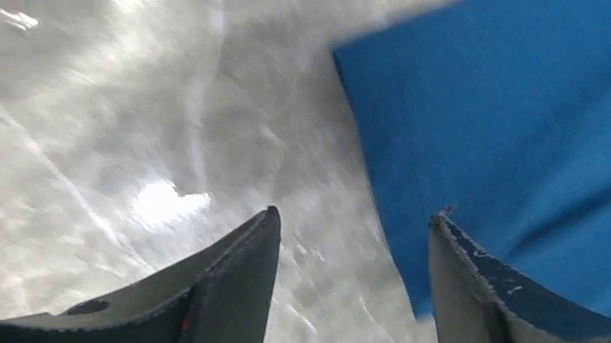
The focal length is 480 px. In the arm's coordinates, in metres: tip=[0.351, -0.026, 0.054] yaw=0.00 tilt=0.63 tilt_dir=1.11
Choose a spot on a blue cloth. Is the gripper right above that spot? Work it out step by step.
Blue cloth: at (577, 103)
Going straight down, the gripper lands at: (324, 176)
Error right in the image ≈ 0.113 m
Error up in the image ≈ 0.024 m
Image right, in the arm's axes = (cos(yaw), sin(yaw)) = (cos(0.00), sin(0.00)) = (1.000, 0.000)
Image up, in the arm's axes = (-sin(yaw), cos(yaw)) = (0.000, 1.000)
Move = error right · image right + error up · image up = 0.113 · (1.000, 0.000) + 0.024 · (0.000, 1.000) = (0.113, 0.024) m
New position = tip + move = (0.351, -0.026) + (0.113, 0.024) = (0.464, -0.002) m
Distance to move = √(0.113² + 0.024²) = 0.116 m
Lined up (within 0.02 m)? 0.116 ≥ 0.02, so no
